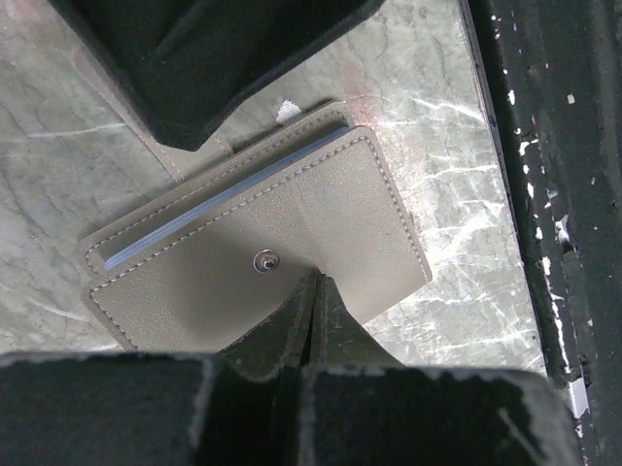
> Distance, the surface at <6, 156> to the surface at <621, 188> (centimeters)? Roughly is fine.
~25 centimeters
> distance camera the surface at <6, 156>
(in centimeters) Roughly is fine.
The surface at <6, 156> sits about 13 centimeters away.
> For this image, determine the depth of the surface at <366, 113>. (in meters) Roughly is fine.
Close to 0.15 meters.
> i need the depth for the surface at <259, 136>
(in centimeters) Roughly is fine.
15 centimeters from the camera.
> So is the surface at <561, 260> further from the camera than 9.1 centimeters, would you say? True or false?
true
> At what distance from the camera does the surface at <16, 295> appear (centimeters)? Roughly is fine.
About 14 centimeters.
